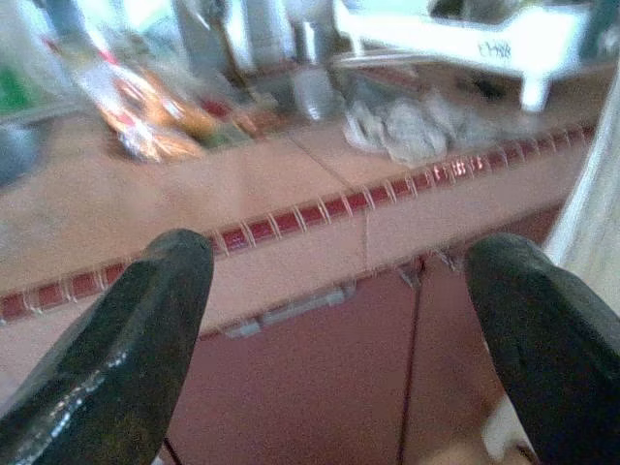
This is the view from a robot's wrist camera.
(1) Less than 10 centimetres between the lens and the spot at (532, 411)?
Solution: Yes
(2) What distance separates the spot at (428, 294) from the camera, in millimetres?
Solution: 500
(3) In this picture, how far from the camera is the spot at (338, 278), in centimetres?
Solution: 34.4
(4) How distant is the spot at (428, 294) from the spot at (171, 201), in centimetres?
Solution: 34.4
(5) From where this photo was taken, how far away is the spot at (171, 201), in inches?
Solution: 11.7
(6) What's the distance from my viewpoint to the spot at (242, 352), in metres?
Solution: 0.404
